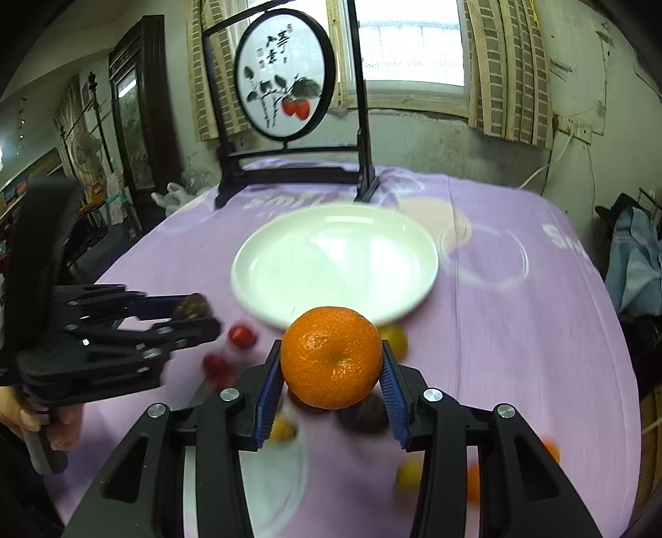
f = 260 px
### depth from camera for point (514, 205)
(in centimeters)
Close to 40.0 cm.

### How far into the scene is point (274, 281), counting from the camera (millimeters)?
Looks like 319 mm.

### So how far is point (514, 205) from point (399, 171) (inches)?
That's roughly 10.9 in.

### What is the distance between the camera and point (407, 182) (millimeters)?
That's 507 mm.

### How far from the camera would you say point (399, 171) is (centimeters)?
55.2 cm, roughly.

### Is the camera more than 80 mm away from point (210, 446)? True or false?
false

